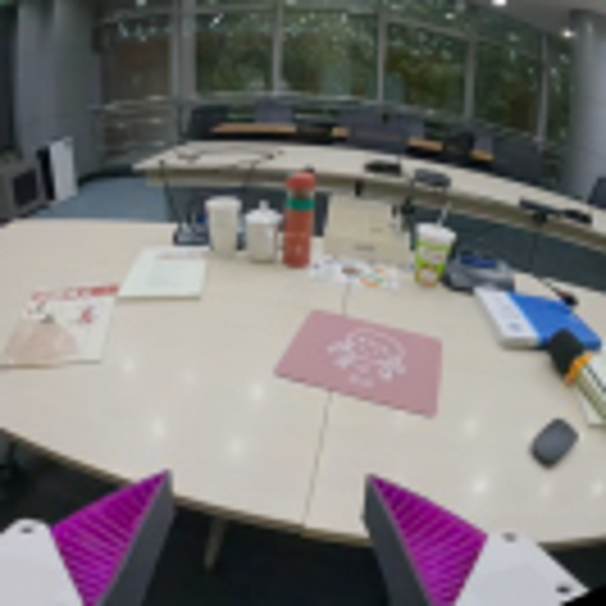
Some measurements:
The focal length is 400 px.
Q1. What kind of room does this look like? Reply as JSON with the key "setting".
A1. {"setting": "meeting room"}

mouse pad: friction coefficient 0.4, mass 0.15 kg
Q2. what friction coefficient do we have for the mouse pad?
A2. The mouse pad's friction coefficient is given as 0.4.

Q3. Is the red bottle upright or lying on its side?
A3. The red bottle is upright.

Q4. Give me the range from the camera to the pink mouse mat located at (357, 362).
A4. 0.656 m.

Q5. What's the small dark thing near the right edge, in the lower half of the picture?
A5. It's a computer mouse.

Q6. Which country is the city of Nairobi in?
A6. Nairobi is in Kenya.

